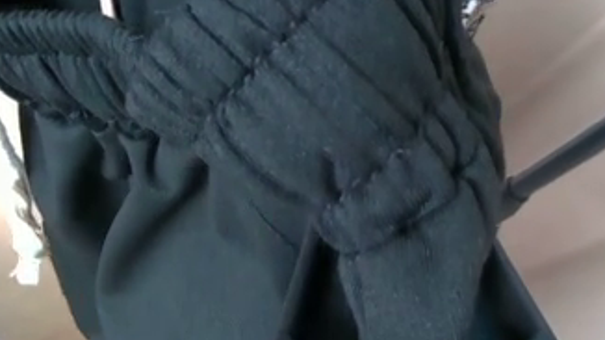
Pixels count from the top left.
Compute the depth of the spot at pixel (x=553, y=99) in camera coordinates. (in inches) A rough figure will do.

Approximately 29 inches.

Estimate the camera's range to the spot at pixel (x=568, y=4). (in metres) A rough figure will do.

Approximately 0.67 metres.

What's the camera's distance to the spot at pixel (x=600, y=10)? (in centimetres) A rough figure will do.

Approximately 67 centimetres.

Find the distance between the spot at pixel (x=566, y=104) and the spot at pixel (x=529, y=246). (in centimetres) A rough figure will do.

Approximately 25 centimetres.

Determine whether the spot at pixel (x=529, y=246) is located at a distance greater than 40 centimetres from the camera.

Yes.

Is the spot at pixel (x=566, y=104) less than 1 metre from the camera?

Yes.

